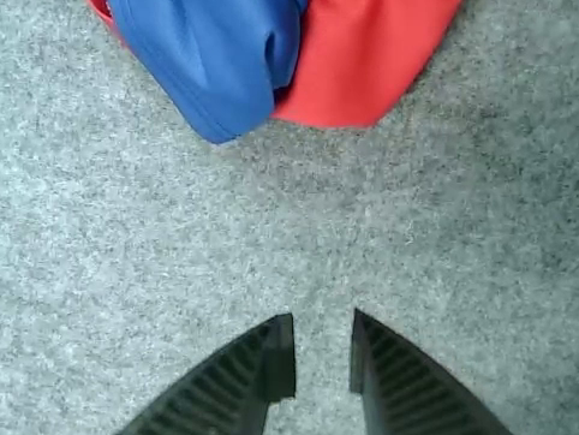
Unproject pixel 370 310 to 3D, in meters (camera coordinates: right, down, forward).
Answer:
(0.034, 0.040, 0.228)

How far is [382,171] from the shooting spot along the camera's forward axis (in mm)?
222

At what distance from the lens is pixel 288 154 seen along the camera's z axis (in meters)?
0.227

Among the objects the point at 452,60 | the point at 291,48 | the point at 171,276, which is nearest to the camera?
the point at 291,48

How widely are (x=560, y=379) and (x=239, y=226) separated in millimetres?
149

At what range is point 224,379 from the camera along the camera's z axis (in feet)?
0.360

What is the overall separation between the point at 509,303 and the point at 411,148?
7.6cm

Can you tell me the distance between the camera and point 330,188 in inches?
8.88

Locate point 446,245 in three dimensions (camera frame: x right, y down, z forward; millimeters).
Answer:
(65, 12, 220)

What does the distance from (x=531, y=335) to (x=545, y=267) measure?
29 millimetres

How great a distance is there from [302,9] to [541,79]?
0.337 feet

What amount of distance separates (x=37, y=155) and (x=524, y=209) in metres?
0.207

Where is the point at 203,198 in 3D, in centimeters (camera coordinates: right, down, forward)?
(-3.7, -0.8, 23.5)

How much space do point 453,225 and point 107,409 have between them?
177 millimetres

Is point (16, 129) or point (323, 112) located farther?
point (16, 129)

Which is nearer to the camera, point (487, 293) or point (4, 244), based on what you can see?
point (487, 293)

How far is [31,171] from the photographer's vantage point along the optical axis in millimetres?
247

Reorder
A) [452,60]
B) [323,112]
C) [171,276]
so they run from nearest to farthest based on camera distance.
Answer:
[323,112] < [452,60] < [171,276]

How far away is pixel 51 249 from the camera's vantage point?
0.249 m

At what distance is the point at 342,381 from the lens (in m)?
0.233

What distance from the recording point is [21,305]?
25.4 centimetres

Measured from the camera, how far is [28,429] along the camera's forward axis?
10.27 inches

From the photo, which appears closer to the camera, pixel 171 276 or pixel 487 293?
pixel 487 293
